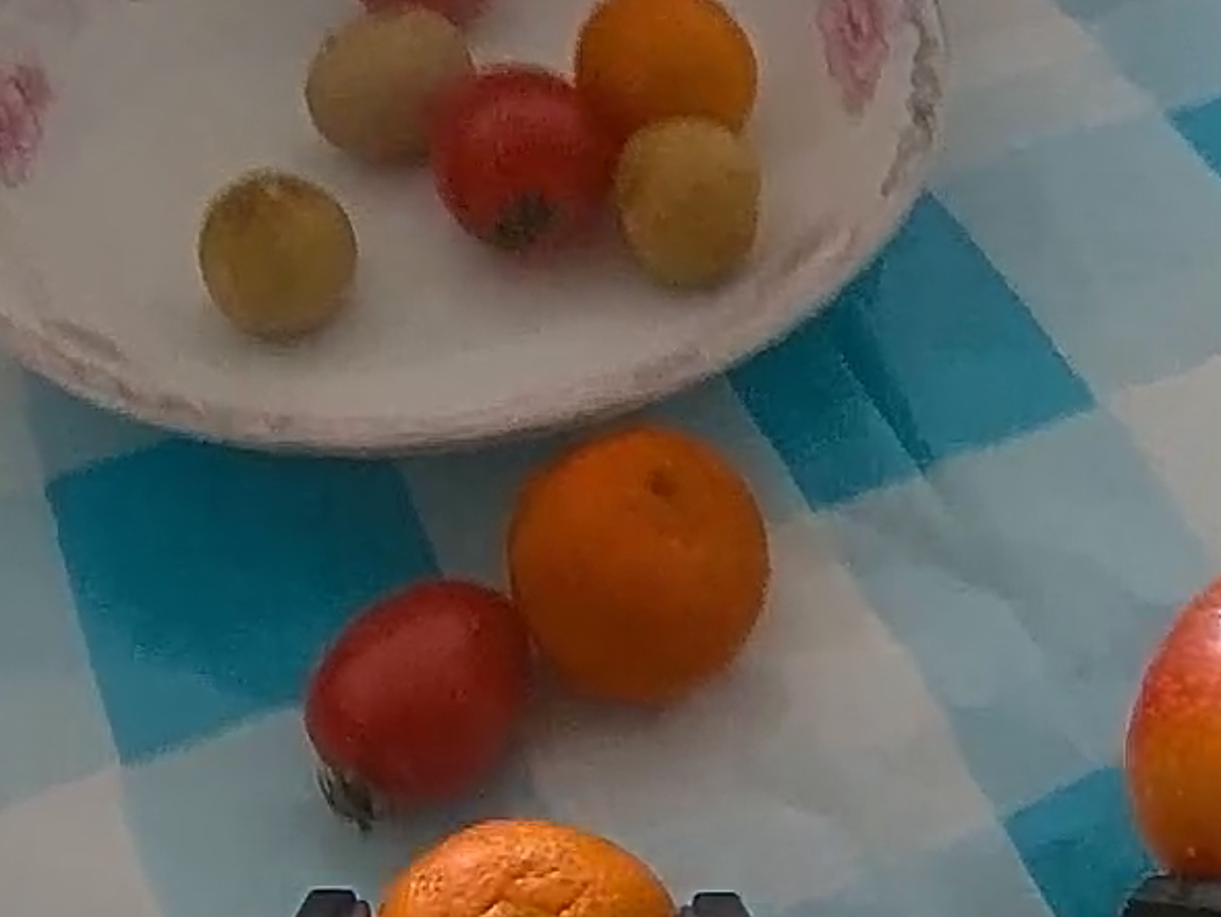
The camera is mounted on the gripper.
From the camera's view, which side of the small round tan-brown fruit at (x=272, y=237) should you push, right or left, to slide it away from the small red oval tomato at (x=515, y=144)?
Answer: Right
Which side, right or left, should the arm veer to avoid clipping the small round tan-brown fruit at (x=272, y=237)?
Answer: Right
